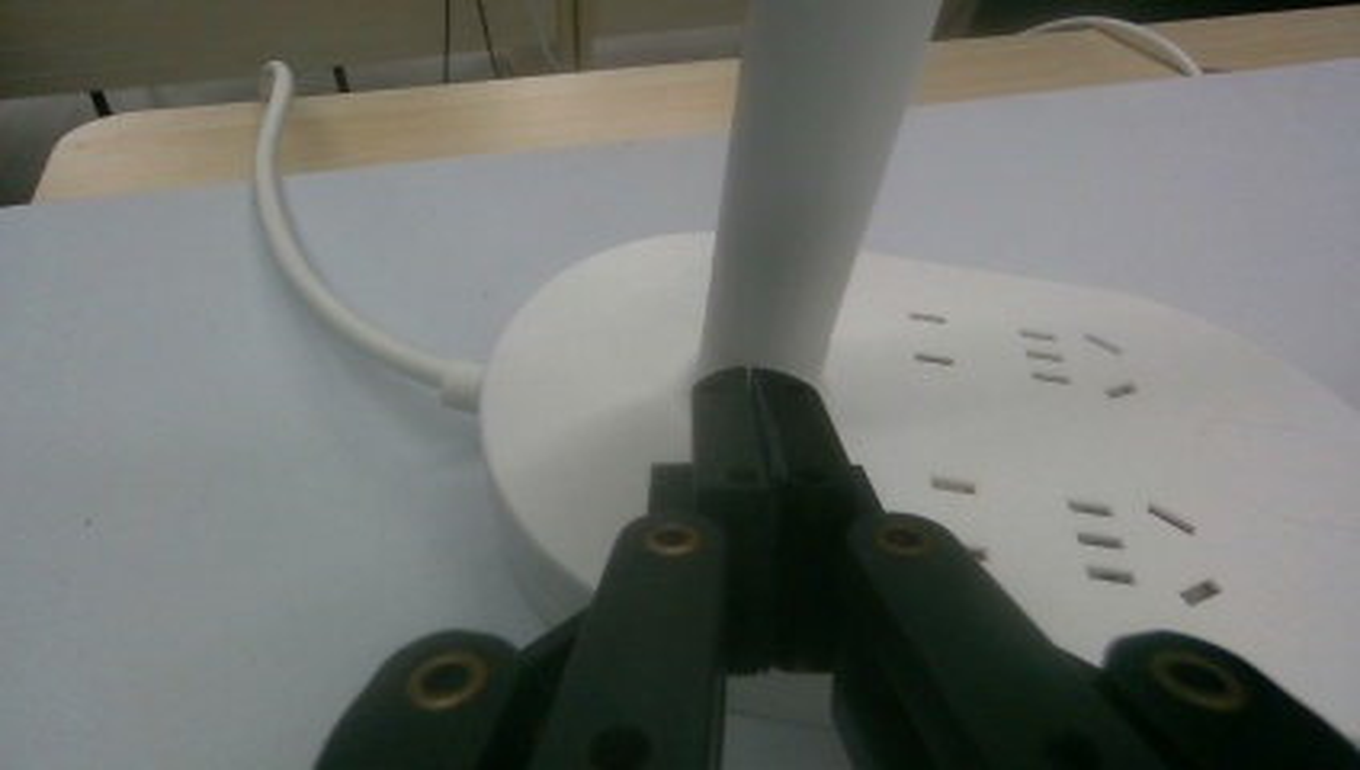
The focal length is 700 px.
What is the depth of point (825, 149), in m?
0.084
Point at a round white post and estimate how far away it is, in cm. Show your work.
Pixel: (832, 52)
Opposite edges: (729, 170), (878, 192)
Apparent span = sqrt((878 - 729)^2 + (192 - 170)^2) = 151 px
Physical span ≈ 1.8 cm
Depth = focal length * physical span / apparent span = 700 * 1.8 / 151 = 8.3 cm
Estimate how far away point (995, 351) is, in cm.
14.6
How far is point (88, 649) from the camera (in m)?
0.122
